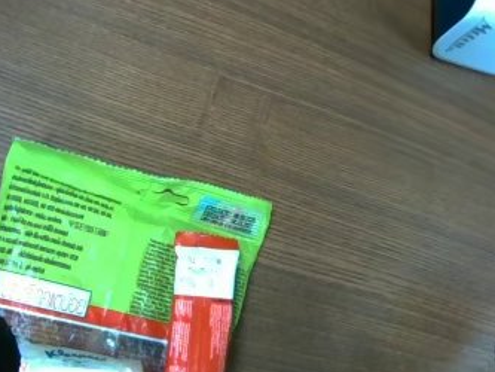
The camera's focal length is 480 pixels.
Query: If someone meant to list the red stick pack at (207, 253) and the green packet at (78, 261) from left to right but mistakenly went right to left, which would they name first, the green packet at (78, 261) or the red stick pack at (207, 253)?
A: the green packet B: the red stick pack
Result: B: the red stick pack
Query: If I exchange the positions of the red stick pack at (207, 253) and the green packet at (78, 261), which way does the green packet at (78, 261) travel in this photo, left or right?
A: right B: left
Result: A: right
